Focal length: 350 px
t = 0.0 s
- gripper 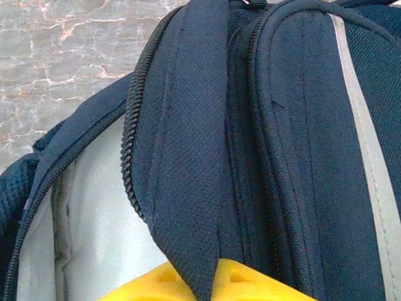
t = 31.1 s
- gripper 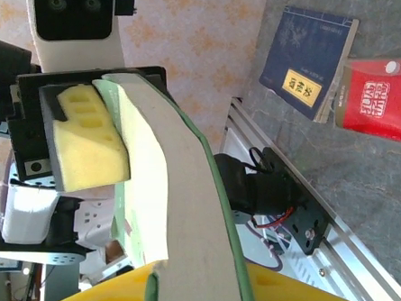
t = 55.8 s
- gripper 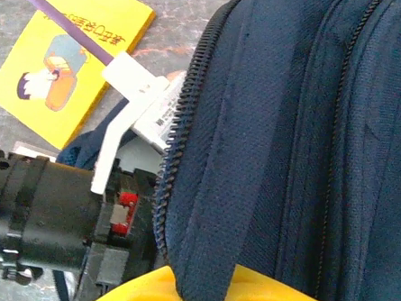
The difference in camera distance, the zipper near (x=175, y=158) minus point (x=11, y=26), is -0.433 metres.
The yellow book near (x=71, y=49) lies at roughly 0.456 metres from the camera.
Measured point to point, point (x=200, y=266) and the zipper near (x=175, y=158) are 0.023 metres apart.
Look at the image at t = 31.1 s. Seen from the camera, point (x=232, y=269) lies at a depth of 0.070 metres.
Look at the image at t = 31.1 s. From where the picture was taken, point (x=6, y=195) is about 0.400 metres away.
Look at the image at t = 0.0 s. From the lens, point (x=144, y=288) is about 0.075 metres away.
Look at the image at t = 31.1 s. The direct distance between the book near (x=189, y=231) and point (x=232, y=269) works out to 0.012 metres.
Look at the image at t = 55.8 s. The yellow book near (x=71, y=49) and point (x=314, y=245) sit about 0.423 metres from each other.
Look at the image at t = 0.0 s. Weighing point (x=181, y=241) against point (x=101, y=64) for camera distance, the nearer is point (x=181, y=241).
